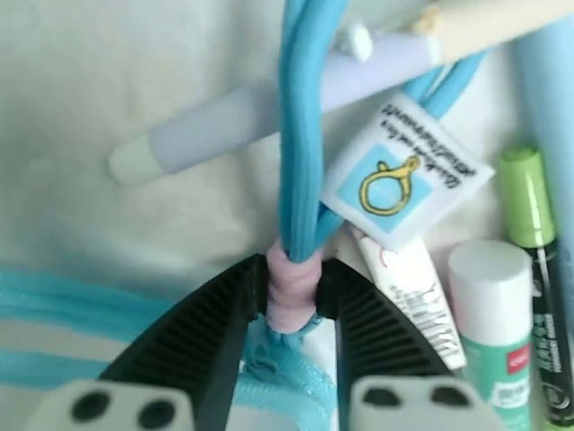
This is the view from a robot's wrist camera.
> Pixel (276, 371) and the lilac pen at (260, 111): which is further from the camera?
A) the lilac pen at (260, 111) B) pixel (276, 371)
B
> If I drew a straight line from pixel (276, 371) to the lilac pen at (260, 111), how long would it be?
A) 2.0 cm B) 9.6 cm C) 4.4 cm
B
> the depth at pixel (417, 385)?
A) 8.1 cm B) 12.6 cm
A
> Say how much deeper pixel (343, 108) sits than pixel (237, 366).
2.1 cm
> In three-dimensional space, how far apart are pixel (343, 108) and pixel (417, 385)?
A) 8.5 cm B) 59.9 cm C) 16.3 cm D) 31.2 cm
A
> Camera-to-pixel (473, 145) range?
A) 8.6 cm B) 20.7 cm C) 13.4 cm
C
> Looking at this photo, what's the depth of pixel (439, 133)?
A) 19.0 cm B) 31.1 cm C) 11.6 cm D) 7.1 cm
C
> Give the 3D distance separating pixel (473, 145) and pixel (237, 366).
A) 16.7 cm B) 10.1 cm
B
